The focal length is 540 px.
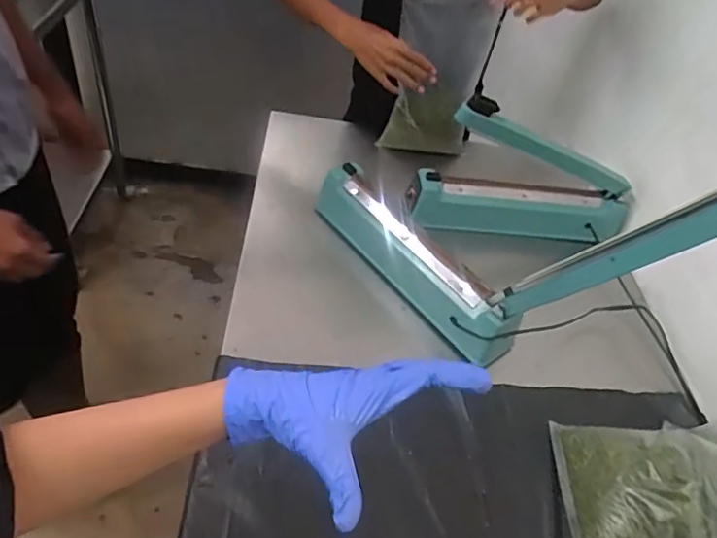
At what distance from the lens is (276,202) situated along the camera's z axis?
1.366 metres

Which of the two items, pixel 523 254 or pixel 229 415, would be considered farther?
pixel 523 254

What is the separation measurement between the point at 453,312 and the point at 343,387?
418 mm

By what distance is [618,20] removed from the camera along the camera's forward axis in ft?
4.236

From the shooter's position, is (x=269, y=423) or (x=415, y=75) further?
(x=415, y=75)

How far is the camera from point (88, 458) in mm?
376

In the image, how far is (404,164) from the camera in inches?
46.07

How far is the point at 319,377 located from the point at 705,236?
0.376m

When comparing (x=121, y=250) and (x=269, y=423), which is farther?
(x=121, y=250)

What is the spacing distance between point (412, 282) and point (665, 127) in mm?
536

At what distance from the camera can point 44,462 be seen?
36.9 cm

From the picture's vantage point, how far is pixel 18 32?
906 millimetres

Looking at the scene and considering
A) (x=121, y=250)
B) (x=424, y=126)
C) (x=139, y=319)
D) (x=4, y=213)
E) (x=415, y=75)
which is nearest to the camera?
(x=4, y=213)

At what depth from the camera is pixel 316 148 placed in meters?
1.164

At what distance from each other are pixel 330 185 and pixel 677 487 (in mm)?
641

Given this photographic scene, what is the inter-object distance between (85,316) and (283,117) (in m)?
1.063

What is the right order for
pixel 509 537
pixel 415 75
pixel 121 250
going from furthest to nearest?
1. pixel 121 250
2. pixel 415 75
3. pixel 509 537

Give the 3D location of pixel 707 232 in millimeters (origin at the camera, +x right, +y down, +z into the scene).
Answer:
(318, -33, 496)

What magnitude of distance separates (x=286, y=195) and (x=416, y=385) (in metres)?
1.000

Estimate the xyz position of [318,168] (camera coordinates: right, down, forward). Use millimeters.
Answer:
(-89, -221, 1197)

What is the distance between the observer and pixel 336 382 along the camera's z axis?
1.296ft

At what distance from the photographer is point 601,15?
128.2cm

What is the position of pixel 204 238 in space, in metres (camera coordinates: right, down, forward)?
(-0.579, -0.115, 2.048)
